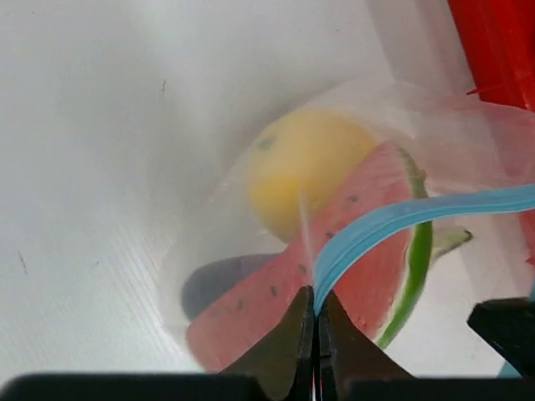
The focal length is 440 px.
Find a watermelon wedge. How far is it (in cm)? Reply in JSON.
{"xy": [377, 291], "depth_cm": 18.6}
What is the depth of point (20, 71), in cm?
27.6
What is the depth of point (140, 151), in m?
0.298
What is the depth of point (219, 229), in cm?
31.7
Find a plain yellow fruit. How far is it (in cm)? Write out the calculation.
Pixel: (303, 156)
Opposite edges: (255, 212), (339, 115)
Size in the image = sqrt((339 - 255)^2 + (212 - 115)^2) = 128 px
Actual size: about 9.3 cm
Depth = focal length * actual size / size in the image = 440 * 9.3 / 128 = 32.0 cm
